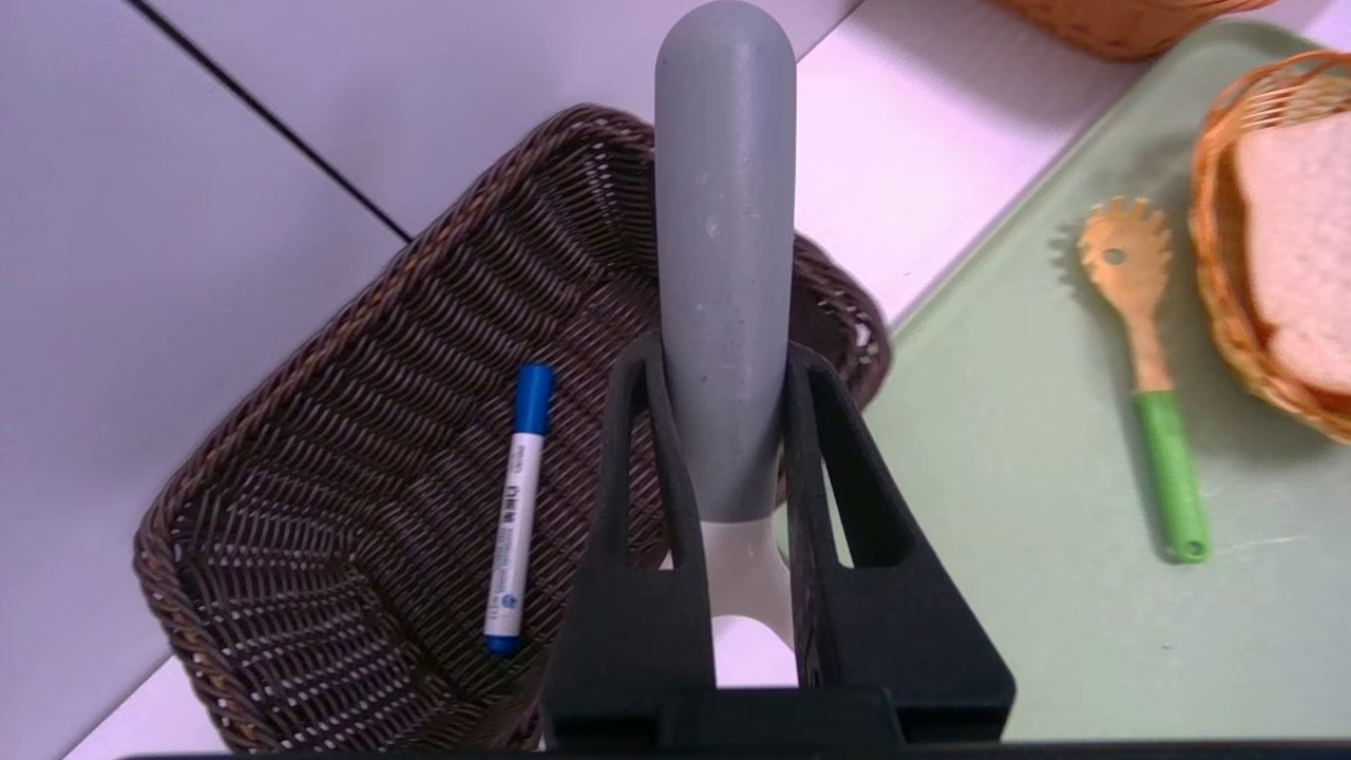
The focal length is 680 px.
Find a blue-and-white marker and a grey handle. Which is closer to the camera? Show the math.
Blue-and-white marker: pixel (536, 376), depth ≈ 37.0 cm
Grey handle: pixel (724, 59), depth ≈ 13.1 cm
Depths: 13.1 < 37.0
Answer: grey handle
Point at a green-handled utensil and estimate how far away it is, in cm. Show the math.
Pixel: (1123, 241)
Opposite edges: (1118, 197), (1161, 522)
Apparent size = √((1161 − 1118)² + (522 − 197)²) = 328 px
Physical size ≈ 16.5 cm
Distance = focal length × physical size ÷ apparent size = 680 × 16.5 ÷ 328 = 34.2 cm
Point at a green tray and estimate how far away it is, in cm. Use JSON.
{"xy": [1156, 650], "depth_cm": 29.2}
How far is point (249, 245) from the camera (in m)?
0.261
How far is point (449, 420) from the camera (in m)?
0.380
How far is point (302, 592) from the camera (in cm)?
33.6
